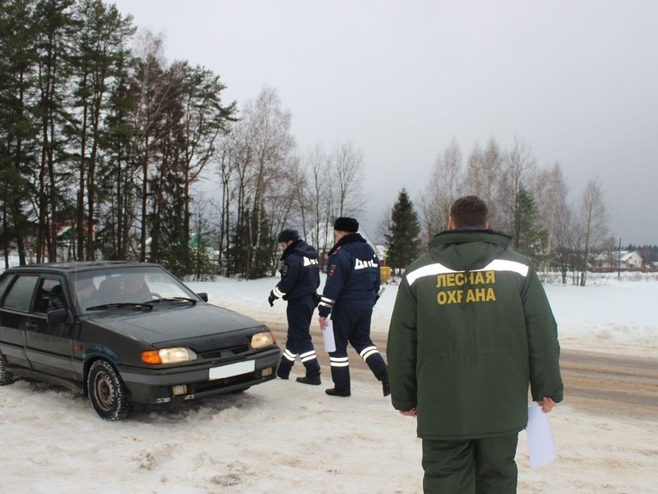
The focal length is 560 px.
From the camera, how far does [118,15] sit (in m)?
30.0

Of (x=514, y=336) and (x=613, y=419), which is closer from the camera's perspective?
(x=514, y=336)

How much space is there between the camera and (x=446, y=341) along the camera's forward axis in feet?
8.70

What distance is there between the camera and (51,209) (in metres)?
29.6

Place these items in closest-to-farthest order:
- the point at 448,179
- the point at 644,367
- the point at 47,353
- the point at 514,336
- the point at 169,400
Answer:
1. the point at 514,336
2. the point at 169,400
3. the point at 47,353
4. the point at 644,367
5. the point at 448,179

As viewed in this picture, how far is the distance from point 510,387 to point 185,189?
3732cm

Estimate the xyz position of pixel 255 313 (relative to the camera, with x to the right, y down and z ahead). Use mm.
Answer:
(-2006, 1813, 15366)

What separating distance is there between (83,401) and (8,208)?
982 inches

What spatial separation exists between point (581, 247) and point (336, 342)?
51.9 meters

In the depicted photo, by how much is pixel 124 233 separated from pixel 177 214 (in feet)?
20.6

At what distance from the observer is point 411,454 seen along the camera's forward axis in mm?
4461

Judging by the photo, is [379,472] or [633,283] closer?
[379,472]

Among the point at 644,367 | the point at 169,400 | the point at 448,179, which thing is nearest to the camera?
the point at 169,400

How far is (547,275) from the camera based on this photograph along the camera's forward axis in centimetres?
5008

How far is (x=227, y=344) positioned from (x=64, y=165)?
28.0 meters

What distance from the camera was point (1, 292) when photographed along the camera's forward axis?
699cm

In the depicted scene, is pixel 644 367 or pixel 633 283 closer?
pixel 644 367

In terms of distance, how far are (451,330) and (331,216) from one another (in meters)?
51.3

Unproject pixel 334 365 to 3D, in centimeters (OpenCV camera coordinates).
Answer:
(6, 133, 630)

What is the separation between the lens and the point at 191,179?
1528 inches

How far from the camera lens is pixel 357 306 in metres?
6.20

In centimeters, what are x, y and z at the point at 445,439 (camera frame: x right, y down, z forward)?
(54, 90, 262)

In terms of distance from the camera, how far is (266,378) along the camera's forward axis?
19.1 feet
